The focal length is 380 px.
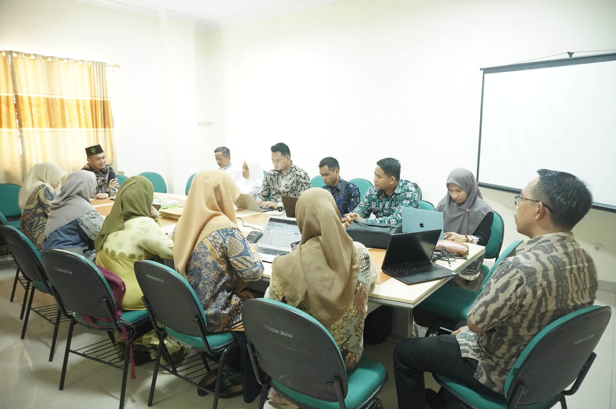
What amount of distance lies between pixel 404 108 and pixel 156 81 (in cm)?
367

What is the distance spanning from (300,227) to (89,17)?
4.99 meters

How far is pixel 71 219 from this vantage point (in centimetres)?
246

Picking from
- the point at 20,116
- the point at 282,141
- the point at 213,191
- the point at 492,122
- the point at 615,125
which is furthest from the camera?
the point at 282,141

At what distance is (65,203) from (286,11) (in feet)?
13.1

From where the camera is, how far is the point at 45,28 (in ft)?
14.9

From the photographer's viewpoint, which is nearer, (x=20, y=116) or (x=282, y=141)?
(x=20, y=116)

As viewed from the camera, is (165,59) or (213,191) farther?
(165,59)

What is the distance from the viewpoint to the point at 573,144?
123 inches

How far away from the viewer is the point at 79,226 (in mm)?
2486

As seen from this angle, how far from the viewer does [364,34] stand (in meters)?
4.53

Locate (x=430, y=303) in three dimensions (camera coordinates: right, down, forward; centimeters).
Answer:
(70, 57, 217)

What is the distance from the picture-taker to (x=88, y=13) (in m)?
4.88

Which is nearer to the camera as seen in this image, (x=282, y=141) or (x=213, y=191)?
(x=213, y=191)

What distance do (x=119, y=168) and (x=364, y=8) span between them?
387 cm

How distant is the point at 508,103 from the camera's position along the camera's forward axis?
3.50 m

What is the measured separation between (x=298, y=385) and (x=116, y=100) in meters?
5.12

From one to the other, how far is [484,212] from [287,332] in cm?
188

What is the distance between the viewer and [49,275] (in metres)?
2.03

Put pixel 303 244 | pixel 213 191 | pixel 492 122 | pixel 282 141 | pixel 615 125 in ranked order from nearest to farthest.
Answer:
pixel 303 244 < pixel 213 191 < pixel 615 125 < pixel 492 122 < pixel 282 141

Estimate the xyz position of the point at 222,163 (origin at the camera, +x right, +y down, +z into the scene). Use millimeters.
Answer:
(-1072, -509, 4730)

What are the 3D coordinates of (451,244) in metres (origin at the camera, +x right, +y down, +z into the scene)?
(0.85, 0.24, 2.24)

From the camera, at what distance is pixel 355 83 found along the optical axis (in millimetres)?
4688
